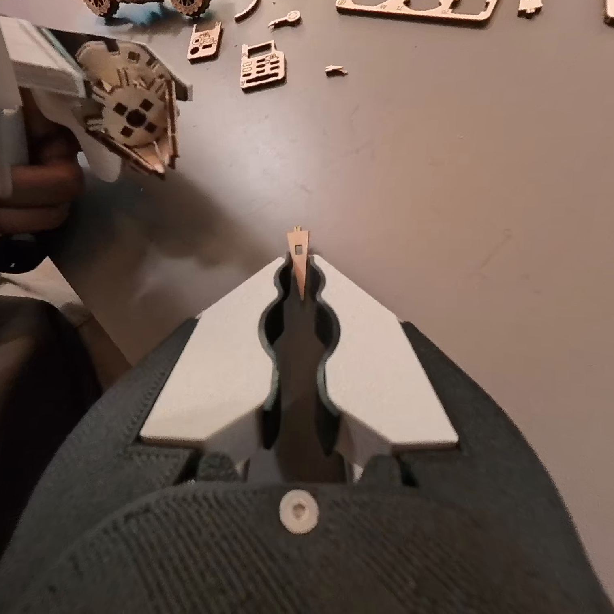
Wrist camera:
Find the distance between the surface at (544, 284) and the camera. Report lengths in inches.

5.2 inches.

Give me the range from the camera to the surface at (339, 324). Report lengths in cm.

9.5 centimetres.

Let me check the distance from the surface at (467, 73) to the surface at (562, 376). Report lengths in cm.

15.1 centimetres.

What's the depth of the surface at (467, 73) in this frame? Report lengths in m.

0.163 metres.

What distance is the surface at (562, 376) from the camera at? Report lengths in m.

0.125 metres.

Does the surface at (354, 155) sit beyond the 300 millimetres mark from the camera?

Nope.

